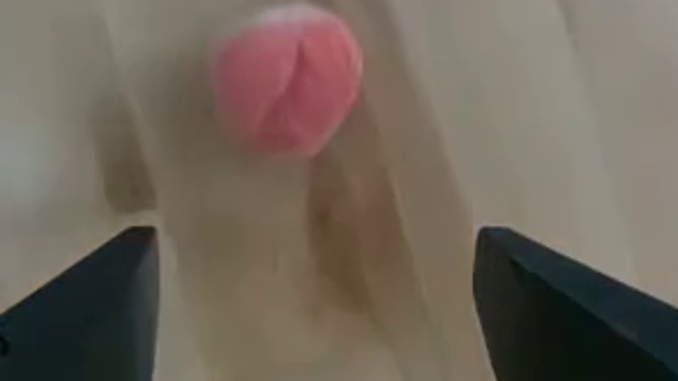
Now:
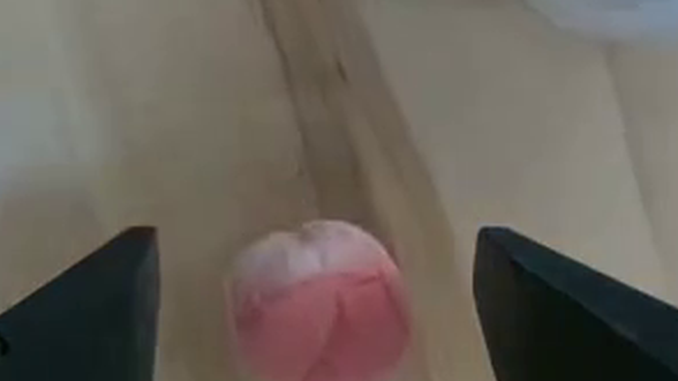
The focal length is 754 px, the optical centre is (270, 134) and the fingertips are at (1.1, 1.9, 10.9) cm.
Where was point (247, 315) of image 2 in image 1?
[223, 65]
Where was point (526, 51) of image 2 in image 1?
out of view
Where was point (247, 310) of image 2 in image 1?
[223, 62]
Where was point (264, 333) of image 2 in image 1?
[236, 77]
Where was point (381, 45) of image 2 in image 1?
out of view
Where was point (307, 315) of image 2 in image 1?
[271, 57]
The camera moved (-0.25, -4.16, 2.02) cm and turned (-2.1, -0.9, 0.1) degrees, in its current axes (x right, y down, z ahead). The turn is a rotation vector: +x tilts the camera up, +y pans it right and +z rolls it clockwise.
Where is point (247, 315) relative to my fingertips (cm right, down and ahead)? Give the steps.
In image 1: (223, 65)
Lens distortion: small
Corrected for the turn = (223, 65) rotated by (2.1, 0.9, -0.1) degrees = (235, 37)
Shift in y = 37 − 315 = -278 px
Pixels from centre = 37 − 134 = -97 px
Depth = (focal length × move down − pixels from centre × move ahead) / shift = (754 × (-4.16) − (-97) × 2.02) / (-278) = (-3136.64 − (-195.94)) / (-278) = -2940.7 / (-278) = 10.6 cm
Right of the camera = (x − centre x) × depth / focal length = (247 − 270) × 10.6 / 754 = -0.3 cm
Down from the camera = (y − centre y) × depth / focal length = (315 − 134) × 10.6 / 754 = 2.5 cm
From the fingertips = (right, down, depth) − fingertips = (-0.3, 2.5, 10.6) − (1.1, 1.9, 10.9) = (-1.4, 0.6, -0.3) cm
Between the fingers? yes
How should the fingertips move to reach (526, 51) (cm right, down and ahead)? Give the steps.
In image 1: out of view, so can't triangulate
Depth by eye ≈ 12.7 cm
Right of the camera = (x − centre x) × depth / focal length = (526 − 270) × 12.7 / 754 = 4.3 cm
Down from the camera = (y − centre y) × depth / focal length = (51 − 134) × 12.7 / 754 = -1.4 cm
From the fingertips = (right, down, depth) − fingertips = (4.3, -1.4, 12.7) − (1.1, 1.9, 10.9) = (3.2, -3.3, 1.8) cm
Between the fingers? no
